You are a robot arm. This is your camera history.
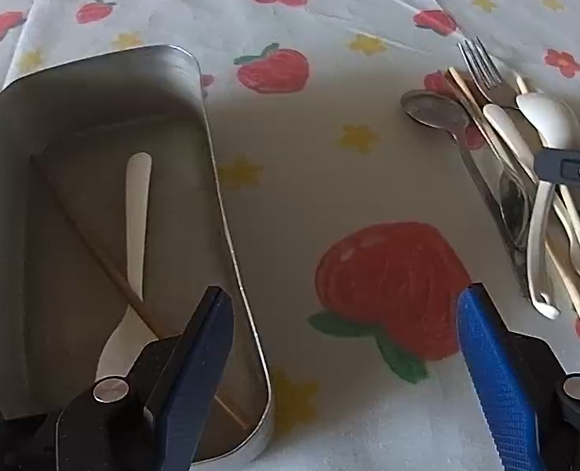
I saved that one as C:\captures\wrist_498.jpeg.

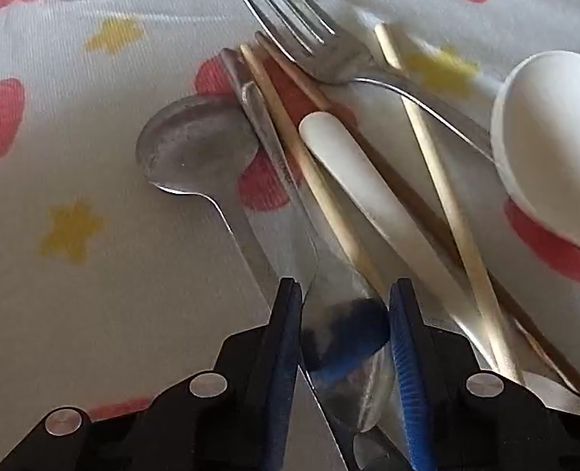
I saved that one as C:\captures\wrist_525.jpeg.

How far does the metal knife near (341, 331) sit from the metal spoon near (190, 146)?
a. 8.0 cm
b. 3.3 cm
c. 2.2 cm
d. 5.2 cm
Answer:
a.
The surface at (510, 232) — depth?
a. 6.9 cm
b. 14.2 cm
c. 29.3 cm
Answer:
b.
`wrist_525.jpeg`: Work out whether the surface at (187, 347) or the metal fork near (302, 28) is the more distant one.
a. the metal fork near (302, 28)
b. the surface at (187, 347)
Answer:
a.
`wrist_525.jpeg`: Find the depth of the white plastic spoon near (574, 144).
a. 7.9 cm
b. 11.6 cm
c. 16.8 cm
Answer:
b.
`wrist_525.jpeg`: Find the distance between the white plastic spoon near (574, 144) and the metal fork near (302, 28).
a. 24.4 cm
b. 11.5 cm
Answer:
b.
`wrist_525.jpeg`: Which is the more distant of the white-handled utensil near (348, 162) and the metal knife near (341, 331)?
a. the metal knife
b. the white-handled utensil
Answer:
b.
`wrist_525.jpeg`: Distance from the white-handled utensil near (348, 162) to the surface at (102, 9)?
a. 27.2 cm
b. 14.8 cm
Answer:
b.
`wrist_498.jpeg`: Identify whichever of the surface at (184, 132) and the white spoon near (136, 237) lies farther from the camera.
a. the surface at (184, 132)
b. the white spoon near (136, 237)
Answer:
a.
